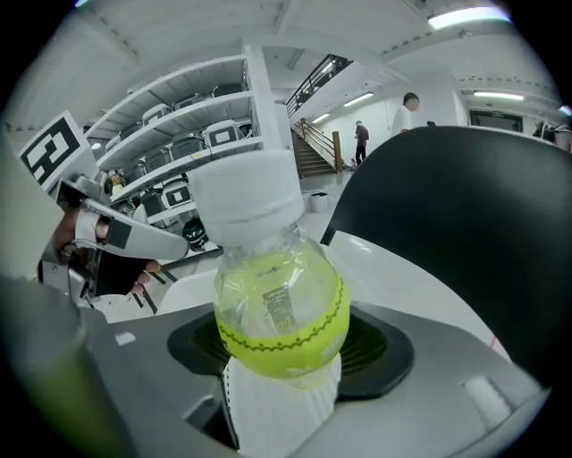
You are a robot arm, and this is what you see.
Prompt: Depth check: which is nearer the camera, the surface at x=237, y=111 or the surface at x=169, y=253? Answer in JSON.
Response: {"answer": "surface at x=169, y=253"}

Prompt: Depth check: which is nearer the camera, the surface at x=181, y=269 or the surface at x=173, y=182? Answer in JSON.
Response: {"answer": "surface at x=173, y=182"}

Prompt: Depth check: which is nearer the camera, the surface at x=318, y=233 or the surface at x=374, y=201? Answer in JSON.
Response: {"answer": "surface at x=374, y=201"}

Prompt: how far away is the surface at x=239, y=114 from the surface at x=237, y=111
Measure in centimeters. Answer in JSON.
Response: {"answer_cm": 9.0}

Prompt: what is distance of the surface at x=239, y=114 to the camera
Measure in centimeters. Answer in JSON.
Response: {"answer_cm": 115.0}

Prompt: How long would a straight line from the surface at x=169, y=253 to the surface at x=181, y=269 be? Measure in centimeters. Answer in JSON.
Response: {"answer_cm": 157.1}

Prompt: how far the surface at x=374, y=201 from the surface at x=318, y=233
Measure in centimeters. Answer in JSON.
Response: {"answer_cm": 131.3}

